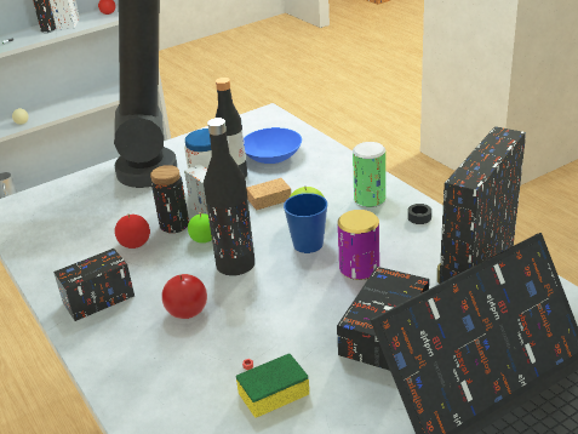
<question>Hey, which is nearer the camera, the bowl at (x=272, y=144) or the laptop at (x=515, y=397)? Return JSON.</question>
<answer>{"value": "laptop"}</answer>
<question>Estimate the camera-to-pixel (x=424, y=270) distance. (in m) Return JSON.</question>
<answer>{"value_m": 1.45}</answer>
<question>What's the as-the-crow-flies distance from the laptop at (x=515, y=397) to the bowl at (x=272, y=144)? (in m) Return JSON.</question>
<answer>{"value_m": 0.92}</answer>
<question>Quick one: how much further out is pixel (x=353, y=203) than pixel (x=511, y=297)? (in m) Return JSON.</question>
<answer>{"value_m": 0.48}</answer>
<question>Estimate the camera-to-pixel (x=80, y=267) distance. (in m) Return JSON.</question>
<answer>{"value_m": 1.41}</answer>
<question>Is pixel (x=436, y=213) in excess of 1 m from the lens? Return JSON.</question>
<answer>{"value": true}</answer>
